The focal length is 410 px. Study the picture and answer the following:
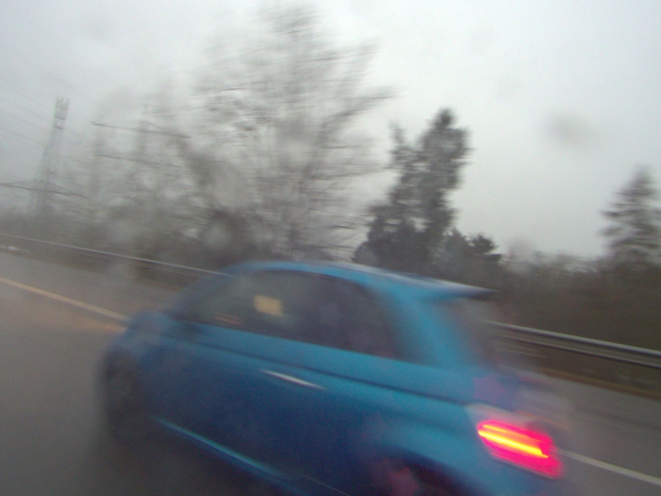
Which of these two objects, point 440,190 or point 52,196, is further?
point 440,190

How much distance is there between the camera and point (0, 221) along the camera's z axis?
20.5 m

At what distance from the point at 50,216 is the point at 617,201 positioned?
43951 mm

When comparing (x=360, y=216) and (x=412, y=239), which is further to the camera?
(x=412, y=239)

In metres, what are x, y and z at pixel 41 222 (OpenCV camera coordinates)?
(-18.74, -1.56, 26.34)

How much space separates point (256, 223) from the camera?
68.3 feet

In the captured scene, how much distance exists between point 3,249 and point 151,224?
6.86 meters

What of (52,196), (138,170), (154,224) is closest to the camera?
(154,224)

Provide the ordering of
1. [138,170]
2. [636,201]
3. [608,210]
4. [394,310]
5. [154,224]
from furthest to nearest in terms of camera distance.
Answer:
[608,210] → [636,201] → [138,170] → [154,224] → [394,310]

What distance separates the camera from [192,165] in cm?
2062

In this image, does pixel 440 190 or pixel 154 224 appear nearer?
pixel 154 224

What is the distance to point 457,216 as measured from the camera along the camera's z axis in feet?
138

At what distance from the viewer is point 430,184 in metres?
38.2

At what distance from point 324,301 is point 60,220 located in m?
28.1

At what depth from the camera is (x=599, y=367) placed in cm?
1042

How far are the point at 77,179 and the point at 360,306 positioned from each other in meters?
27.9

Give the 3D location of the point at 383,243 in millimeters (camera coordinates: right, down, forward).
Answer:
(5125, -382, 39399)

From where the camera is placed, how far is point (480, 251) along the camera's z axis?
73481mm

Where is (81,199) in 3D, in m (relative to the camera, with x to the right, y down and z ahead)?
(-14.90, -2.81, 24.37)

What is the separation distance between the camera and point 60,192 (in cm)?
2493

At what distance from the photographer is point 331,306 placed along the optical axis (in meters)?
2.25

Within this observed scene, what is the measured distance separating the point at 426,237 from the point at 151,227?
2366 cm

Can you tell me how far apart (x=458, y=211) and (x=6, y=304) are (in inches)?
1570
